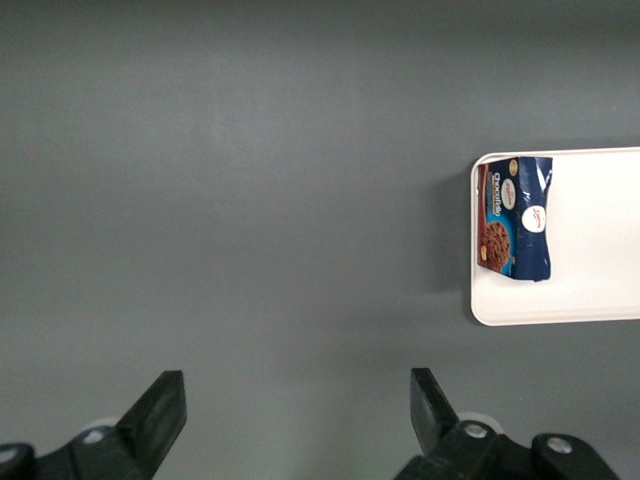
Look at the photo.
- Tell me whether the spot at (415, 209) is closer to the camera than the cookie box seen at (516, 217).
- No
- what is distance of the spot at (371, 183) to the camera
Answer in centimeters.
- 54.4 centimeters
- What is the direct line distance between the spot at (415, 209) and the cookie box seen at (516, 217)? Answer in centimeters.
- 13.7 centimeters
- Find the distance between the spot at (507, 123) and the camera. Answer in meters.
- 0.531 meters
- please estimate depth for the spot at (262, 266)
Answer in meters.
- 0.562 meters
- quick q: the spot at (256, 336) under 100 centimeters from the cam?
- Yes
